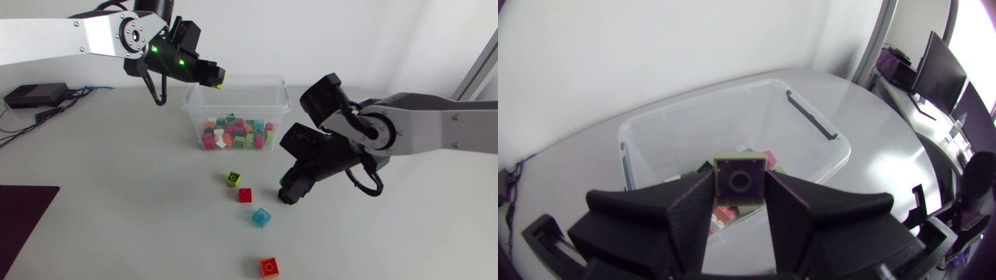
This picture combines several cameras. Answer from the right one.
How much distance separates the camera from the point at (738, 185) in m? Reply in plain English. Answer: Close to 0.107 m.
What's the depth to the yellow-green held brick at (741, 185) in m? Reply in plain English. Answer: I'd say 0.107 m.
Depth reading at the point at (766, 260) in m? Reply in plain English. Answer: Estimated at 0.247 m.
The yellow-green held brick at (741, 185) to the point at (714, 72), how far in m? Reply in plain English. Answer: About 0.524 m.
